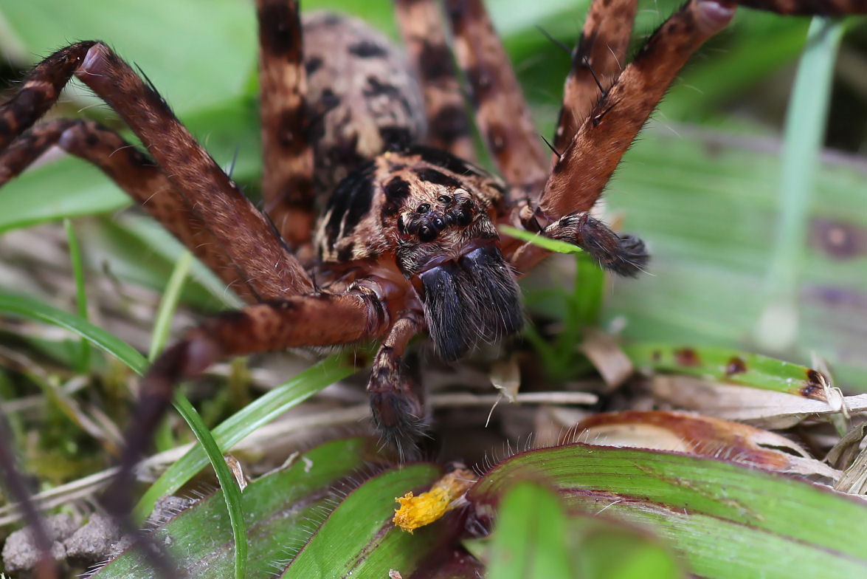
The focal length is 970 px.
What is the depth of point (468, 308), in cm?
5.7
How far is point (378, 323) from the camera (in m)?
0.059
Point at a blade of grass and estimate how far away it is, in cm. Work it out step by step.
Position in the image: (798, 182)
Opposite edges: (772, 348), (822, 20)
Apparent size = √((822 − 772)² + (348 − 20)²) = 332 px
True size ≈ 1.9 cm
Distance from the camera = focal length × true size / apparent size = 970 × 1.9 / 332 = 5.6 cm
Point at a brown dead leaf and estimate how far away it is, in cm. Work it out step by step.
Position in the image: (699, 439)
Opposite edges: (574, 426), (839, 473)
Apparent size = √((839 − 574)² + (473 − 426)²) = 269 px
True size ≈ 1.6 cm
Distance from the camera = focal length × true size / apparent size = 970 × 1.6 / 269 = 5.8 cm
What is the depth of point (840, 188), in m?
0.069
